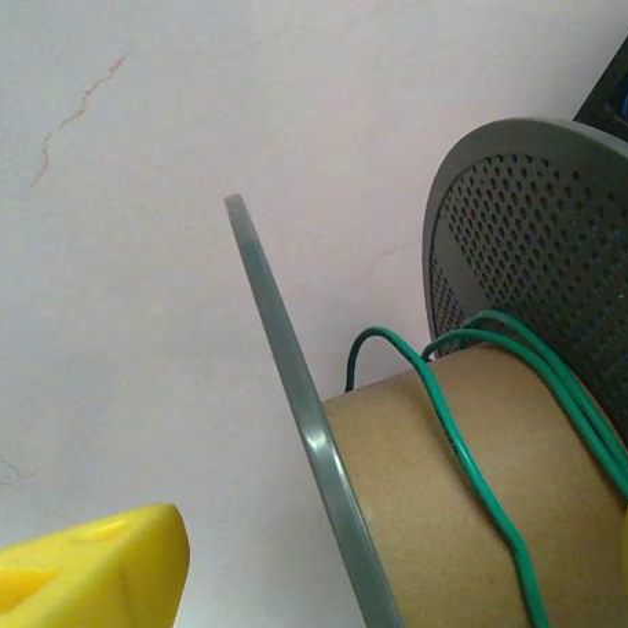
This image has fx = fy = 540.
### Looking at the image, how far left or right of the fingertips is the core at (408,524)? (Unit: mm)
1 mm to the right.

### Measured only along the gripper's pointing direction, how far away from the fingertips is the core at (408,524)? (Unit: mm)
12 mm.

